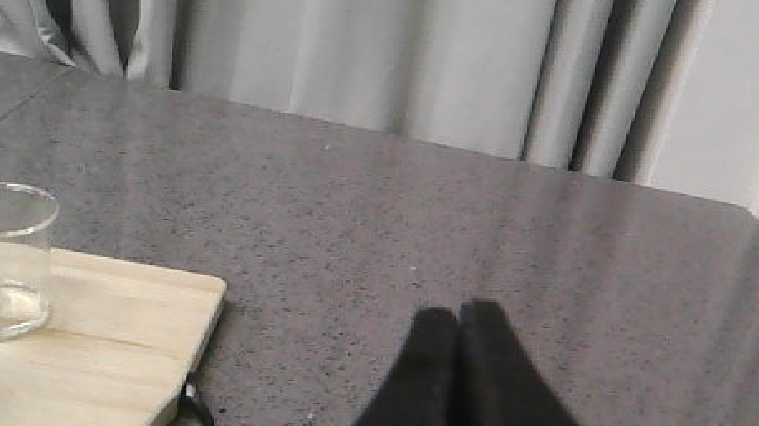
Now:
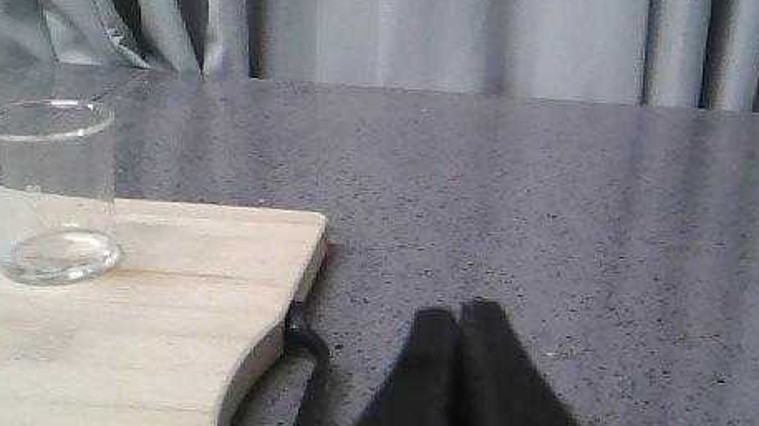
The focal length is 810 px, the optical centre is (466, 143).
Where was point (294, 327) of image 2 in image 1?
[187, 395]
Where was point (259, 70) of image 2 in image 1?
[179, 83]
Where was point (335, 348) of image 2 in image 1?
[219, 413]
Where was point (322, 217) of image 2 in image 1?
[222, 283]
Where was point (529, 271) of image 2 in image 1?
[387, 343]
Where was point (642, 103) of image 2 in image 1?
[521, 159]
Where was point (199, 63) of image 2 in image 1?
[123, 69]
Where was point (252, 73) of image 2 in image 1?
[172, 85]
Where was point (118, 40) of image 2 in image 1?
[47, 38]
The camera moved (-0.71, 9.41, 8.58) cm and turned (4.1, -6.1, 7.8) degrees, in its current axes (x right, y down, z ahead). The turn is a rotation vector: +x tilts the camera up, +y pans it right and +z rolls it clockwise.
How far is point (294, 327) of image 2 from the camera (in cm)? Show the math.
Same point in image 1: (187, 395)
Lens distortion: small
Corrected for the turn = (187, 395) rotated by (-4.1, 6.1, -7.8) degrees = (314, 482)
Parallax in y = 482 - 327 = 155 px
Pixels from centre = 482 - 143 = 339 px
Depth = (focal length · move down - pixels from centre · move ahead) / parallax = (810 · 9.41 - 339 · 8.58) / 155 = (7622.1 - 2908.62) / 155 = 4713.48 / 155 = 30.4 cm
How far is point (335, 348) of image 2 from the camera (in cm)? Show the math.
Same point in image 1: (219, 413)
Lens distortion: small
Corrected for the turn = (219, 413) rotated by (-4.1, 6.1, -7.8) degrees = (347, 497)
Parallax in y = 497 - 348 = 149 px
Pixels from centre = 497 - 143 = 354 px
Depth = (focal length · move down - pixels from centre · move ahead) / parallax = (810 · 9.41 - 354 · 8.58) / 149 = (7622.1 - 3037.32) / 149 = 4584.78 / 149 = 30.8 cm
